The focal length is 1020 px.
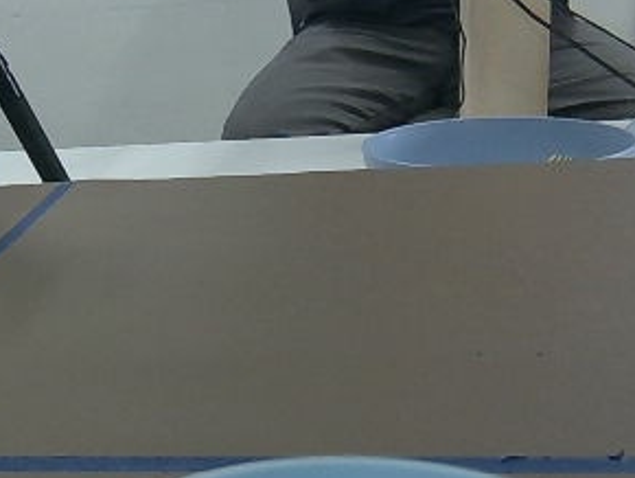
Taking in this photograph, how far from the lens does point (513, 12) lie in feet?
4.020

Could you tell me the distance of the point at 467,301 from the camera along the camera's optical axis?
439 mm

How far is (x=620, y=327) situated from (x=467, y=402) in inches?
3.53

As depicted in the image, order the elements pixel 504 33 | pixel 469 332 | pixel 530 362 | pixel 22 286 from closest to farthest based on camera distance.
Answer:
pixel 530 362
pixel 469 332
pixel 22 286
pixel 504 33

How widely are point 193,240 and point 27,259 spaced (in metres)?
0.089

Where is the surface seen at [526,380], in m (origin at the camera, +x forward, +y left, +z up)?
(0.361, -0.071, -0.049)

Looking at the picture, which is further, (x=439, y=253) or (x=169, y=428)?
(x=439, y=253)

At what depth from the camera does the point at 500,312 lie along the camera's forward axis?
42.4cm

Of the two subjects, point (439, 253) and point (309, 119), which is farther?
point (309, 119)

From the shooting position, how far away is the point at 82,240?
1.810ft

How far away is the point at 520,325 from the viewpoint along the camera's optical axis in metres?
0.410

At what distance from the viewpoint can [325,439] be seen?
32.2cm

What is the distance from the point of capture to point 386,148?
0.809 meters

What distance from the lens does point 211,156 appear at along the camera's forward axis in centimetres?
126.1

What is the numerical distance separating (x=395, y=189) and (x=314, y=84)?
0.866 metres

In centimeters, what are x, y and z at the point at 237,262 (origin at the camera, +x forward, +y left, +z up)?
(50.1, 3.9, -1.1)

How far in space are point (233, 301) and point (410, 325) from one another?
0.269 ft

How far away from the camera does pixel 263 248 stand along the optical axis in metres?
0.524

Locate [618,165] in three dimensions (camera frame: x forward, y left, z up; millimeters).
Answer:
(664, -185, 45)

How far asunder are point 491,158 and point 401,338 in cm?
48.4

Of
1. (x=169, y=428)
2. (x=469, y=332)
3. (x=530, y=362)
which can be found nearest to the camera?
(x=169, y=428)

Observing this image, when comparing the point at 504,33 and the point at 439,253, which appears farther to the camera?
the point at 504,33

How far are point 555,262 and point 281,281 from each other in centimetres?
12.5
